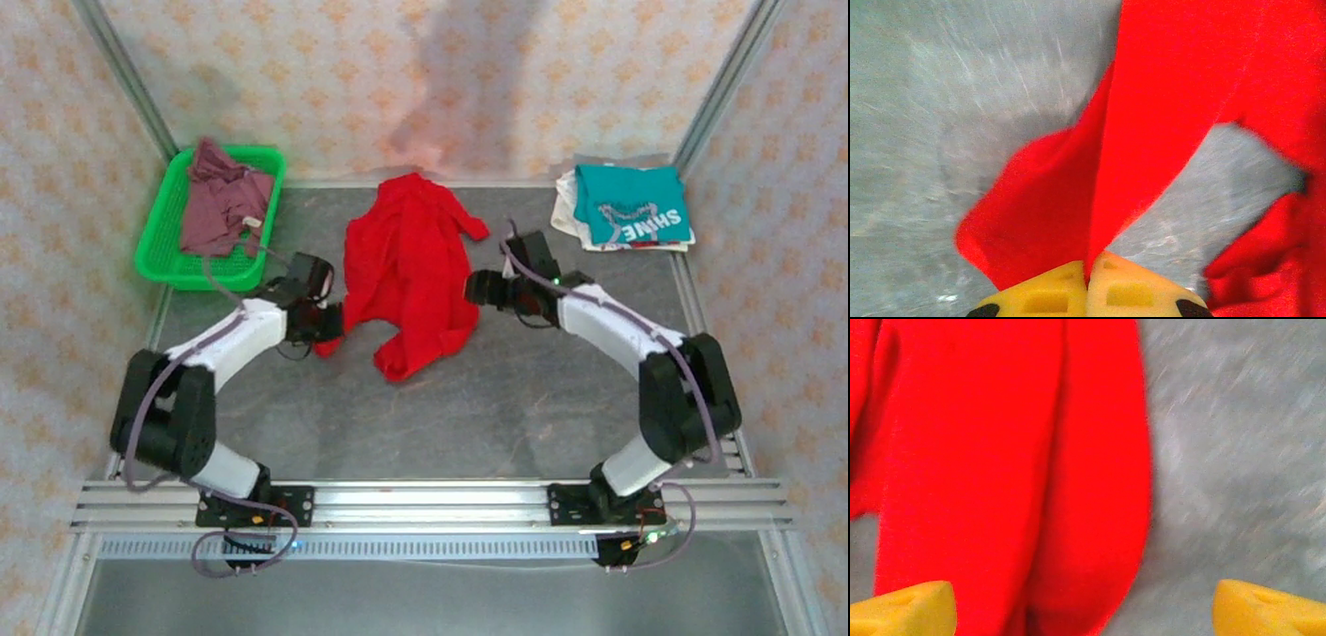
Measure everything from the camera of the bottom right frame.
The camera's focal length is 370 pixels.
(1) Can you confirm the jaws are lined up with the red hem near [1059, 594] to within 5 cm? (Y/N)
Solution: N
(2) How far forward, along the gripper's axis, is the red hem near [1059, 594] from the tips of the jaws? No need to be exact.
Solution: 0.08 m along the approach axis.
